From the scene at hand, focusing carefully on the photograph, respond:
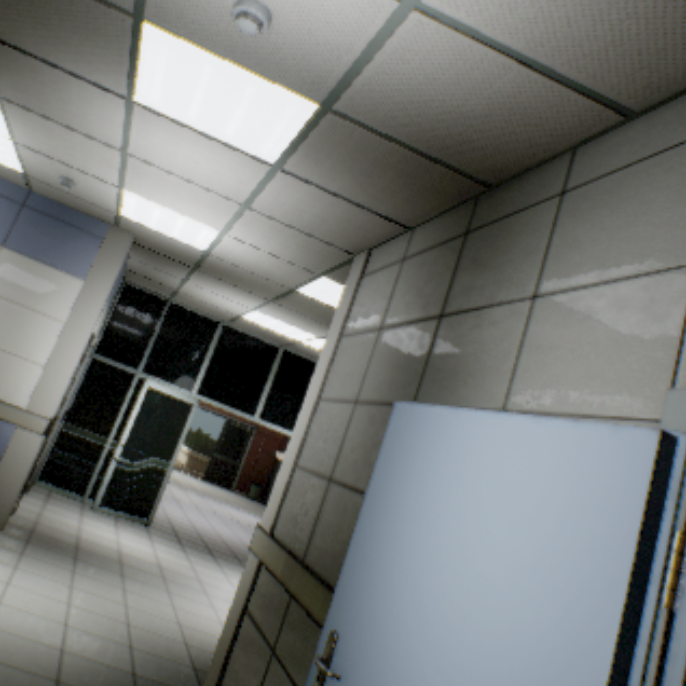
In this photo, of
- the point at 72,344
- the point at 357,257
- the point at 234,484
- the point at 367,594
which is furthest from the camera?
the point at 234,484

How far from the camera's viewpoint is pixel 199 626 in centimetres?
654

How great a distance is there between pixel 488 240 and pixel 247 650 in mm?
2920

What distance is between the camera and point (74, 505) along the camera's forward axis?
31.9ft

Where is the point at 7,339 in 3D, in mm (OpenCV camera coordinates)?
(-3522, -52, 6940)

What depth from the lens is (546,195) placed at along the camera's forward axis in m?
3.14

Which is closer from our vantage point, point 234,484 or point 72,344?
point 72,344

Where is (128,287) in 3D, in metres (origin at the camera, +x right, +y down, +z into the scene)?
(-3.42, -0.90, 10.60)

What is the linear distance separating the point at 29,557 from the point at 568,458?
5.69m

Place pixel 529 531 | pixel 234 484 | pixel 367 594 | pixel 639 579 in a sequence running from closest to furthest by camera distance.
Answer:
pixel 639 579 < pixel 529 531 < pixel 367 594 < pixel 234 484

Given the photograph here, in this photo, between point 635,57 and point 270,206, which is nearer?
point 635,57

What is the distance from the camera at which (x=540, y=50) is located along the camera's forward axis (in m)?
2.47

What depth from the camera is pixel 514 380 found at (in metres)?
2.85

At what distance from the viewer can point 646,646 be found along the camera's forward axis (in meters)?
1.86

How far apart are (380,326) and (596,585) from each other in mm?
2651

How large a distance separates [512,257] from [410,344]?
2.95ft

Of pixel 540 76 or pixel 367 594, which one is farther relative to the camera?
pixel 367 594

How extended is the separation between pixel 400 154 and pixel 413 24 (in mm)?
1080

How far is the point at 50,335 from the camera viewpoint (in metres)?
7.09

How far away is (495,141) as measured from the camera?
125 inches

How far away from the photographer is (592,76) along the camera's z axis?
2529mm

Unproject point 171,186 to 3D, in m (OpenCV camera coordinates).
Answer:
(-1.40, -1.28, 5.34)

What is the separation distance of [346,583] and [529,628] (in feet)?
3.57
